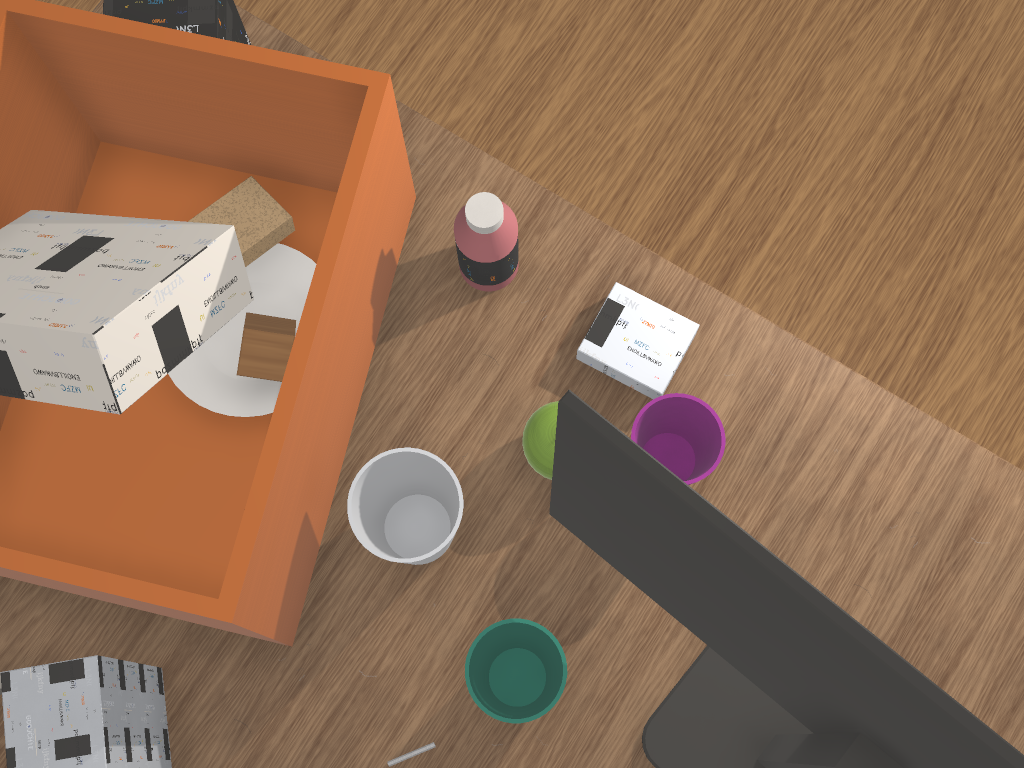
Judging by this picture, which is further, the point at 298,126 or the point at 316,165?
the point at 316,165

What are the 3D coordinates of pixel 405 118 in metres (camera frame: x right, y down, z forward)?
(-0.095, -0.238, 1.170)

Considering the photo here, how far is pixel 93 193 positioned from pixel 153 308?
0.34 m

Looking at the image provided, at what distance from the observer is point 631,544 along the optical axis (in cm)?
79.6

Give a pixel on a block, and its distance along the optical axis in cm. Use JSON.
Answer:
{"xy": [265, 346], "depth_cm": 105.2}

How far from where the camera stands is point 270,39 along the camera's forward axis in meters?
1.19

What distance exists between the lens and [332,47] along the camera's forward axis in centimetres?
224.6

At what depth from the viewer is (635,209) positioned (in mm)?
2159

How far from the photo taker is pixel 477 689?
3.134 feet

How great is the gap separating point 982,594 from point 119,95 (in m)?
0.81

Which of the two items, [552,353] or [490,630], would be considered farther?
[552,353]

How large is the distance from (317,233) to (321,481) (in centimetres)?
24.1

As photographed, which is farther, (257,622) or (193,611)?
(257,622)

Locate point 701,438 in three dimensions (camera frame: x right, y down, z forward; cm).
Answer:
(15.3, 4.4, 105.4)

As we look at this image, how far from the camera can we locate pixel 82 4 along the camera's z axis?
227.5cm

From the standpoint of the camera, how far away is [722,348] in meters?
1.11

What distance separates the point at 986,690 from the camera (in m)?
1.03

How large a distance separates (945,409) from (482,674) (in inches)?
50.74
